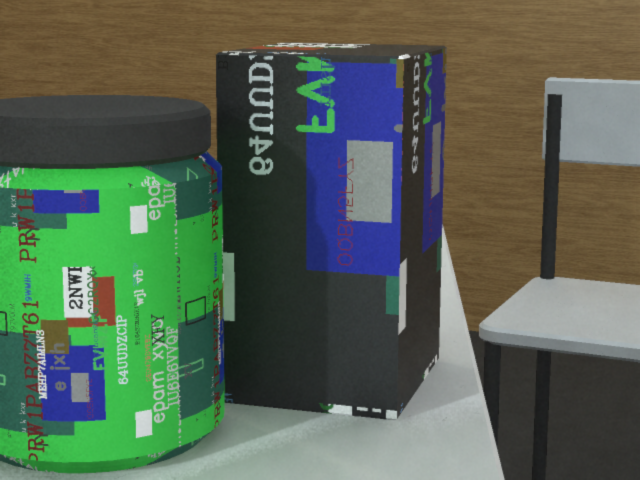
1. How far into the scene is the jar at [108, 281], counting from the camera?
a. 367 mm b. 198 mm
a
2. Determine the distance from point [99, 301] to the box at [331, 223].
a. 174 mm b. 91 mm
b
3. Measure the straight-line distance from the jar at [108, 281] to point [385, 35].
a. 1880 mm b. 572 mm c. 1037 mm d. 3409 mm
d
